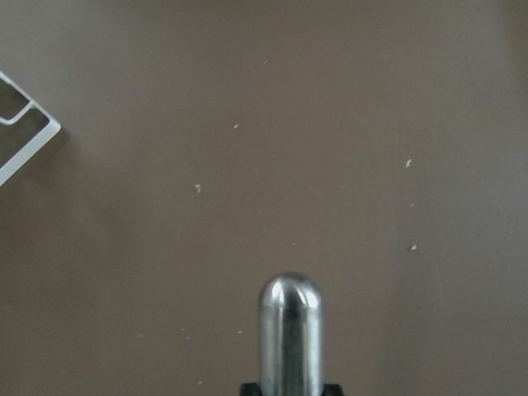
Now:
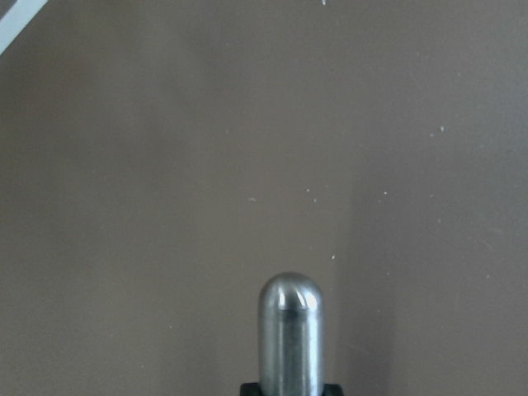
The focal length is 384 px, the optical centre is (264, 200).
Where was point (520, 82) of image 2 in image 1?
[336, 251]
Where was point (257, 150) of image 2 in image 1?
[144, 298]
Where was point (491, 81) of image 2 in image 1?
[315, 250]
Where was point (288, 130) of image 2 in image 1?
[168, 284]
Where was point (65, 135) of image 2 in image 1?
[3, 284]
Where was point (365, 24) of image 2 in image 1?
[227, 207]
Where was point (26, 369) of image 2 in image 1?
out of view
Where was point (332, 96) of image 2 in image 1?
[202, 259]
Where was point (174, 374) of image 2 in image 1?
out of view
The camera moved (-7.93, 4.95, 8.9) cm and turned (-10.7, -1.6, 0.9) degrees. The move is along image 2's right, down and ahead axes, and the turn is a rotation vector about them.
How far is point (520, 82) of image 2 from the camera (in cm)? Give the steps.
Same point in image 1: (336, 251)
Lens distortion: small
Without the rotation = (336, 251) rotated by (10.7, 1.6, -0.9) degrees = (347, 178)
Disparity in x = 347 - 520 = -173 px
Pixels from centre = 347 - 264 = 83 px
Depth = (focal length × move right - pixels from centre × move ahead) / disparity = (384 × (-7.93) - 83 × 8.9) / (-173) = (-3045.12 - 738.7) / (-173) = -3783.82 / (-173) = 21.9 cm
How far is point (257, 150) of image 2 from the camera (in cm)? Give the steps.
Same point in image 1: (144, 298)
Lens distortion: small
Without the rotation = (144, 298) rotated by (10.7, 1.6, -0.9) degrees = (160, 225)
Disparity in x = 160 - 257 = -97 px
Pixels from centre = 160 - 264 = -104 px
Depth = (focal length × move right - pixels from centre × move ahead) / disparity = (384 × (-7.93) - (-104) × 8.9) / (-97) = (-3045.12 - (-925.6)) / (-97) = -2119.52 / (-97) = 21.9 cm
